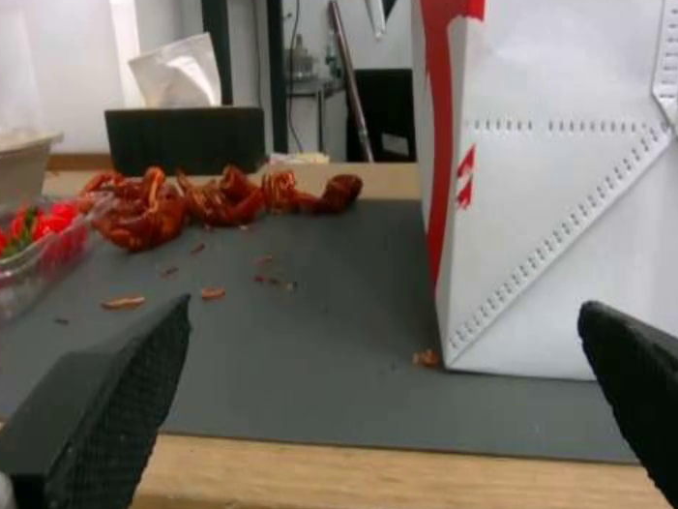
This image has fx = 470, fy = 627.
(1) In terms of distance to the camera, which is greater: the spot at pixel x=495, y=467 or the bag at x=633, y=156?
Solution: Probably the bag at x=633, y=156.
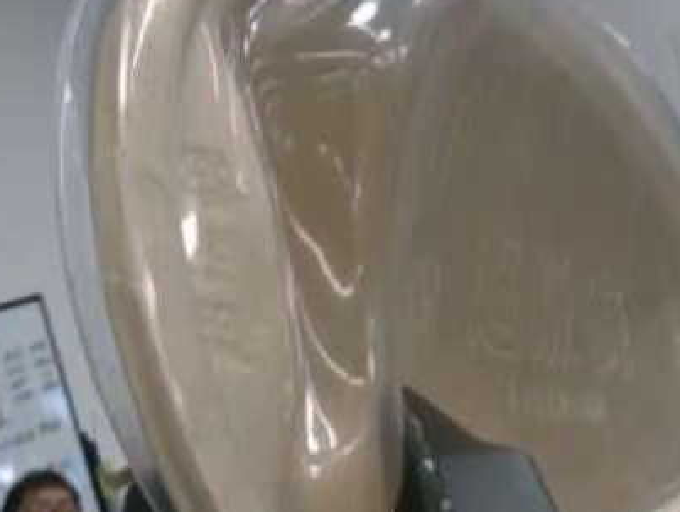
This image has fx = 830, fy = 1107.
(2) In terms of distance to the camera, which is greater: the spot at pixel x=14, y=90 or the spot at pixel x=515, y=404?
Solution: Probably the spot at pixel x=14, y=90.
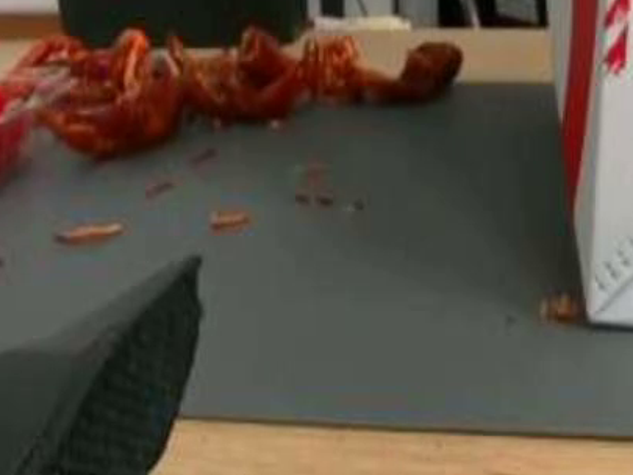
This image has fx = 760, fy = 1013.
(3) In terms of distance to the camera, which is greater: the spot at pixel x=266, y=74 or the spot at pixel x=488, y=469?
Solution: Probably the spot at pixel x=266, y=74.
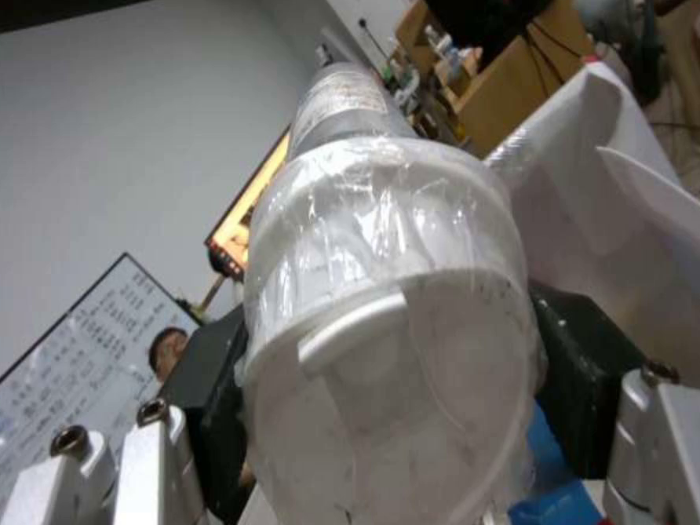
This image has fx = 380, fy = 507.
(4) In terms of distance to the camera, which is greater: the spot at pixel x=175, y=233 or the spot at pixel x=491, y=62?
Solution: Probably the spot at pixel x=175, y=233.
